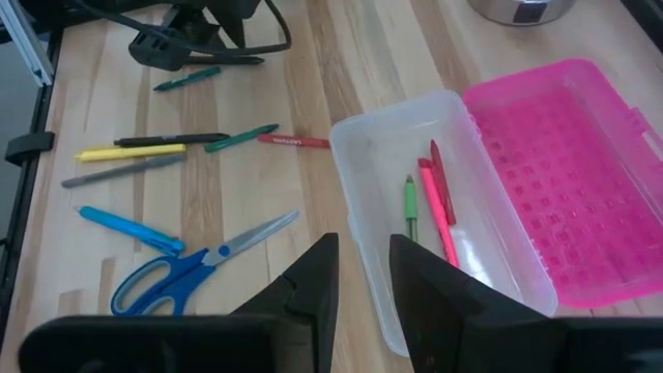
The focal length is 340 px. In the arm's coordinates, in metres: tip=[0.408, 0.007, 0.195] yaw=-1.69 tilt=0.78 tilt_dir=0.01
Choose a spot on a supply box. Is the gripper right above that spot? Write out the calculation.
Supply box: pixel (378, 207)
Spot straight below the gripper: (374, 301)
Offset right in the image ≈ 0.008 m
Offset up in the image ≈ 0.089 m
Image right, in the arm's axes = (cos(yaw), sin(yaw)) = (cos(-1.69), sin(-1.69)) = (-0.119, -0.993)
Image up, in the arm's axes = (-sin(yaw), cos(yaw)) = (0.993, -0.119)
Move = offset right × image right + offset up × image up = 0.008 × (-0.119, -0.993) + 0.089 × (0.993, -0.119) = (0.087, -0.019) m
Target = tip + move = (0.408, 0.007) + (0.087, -0.019) = (0.495, -0.012) m
Distance to move = √(0.087² + (-0.019)²) = 0.089 m
Lined up (within 0.02 m)? 0.089 ≥ 0.02, so no
